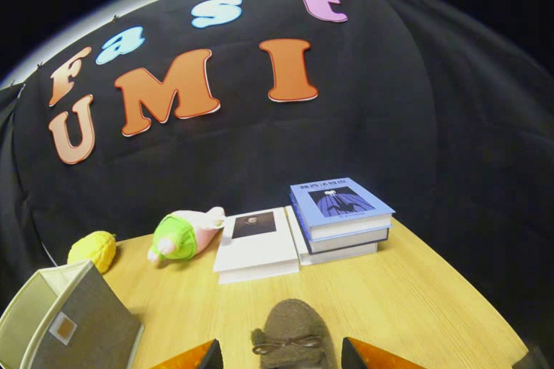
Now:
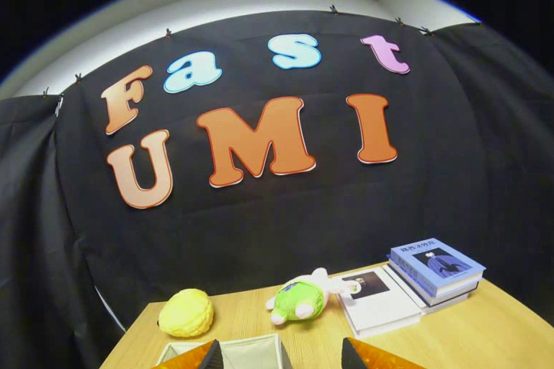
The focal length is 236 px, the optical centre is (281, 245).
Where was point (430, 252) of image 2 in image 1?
[332, 190]
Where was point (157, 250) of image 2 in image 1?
[87, 202]
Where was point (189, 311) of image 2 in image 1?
[87, 250]
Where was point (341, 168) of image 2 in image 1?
[249, 108]
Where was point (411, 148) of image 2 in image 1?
[338, 89]
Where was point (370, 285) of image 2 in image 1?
[259, 225]
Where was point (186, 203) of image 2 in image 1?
[106, 154]
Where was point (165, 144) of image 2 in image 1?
[89, 106]
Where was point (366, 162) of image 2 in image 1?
[278, 100]
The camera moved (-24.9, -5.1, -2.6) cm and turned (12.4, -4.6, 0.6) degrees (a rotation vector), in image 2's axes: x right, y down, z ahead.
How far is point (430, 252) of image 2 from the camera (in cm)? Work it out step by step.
In image 1: (332, 190)
Lens distortion: too large to triangulate
Estimated depth: about 54.3 cm
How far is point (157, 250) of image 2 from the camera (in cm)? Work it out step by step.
In image 1: (87, 202)
Lens distortion: too large to triangulate
Estimated depth: about 80.5 cm
